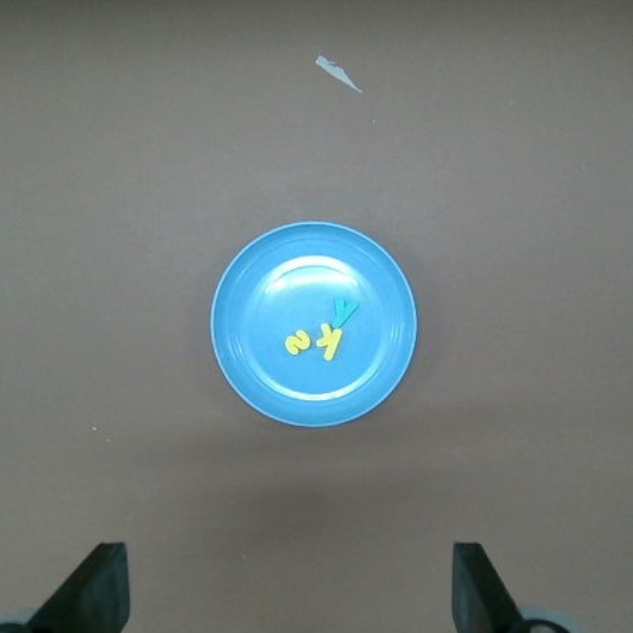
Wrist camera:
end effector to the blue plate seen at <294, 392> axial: 0.39 m
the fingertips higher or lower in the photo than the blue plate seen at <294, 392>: lower
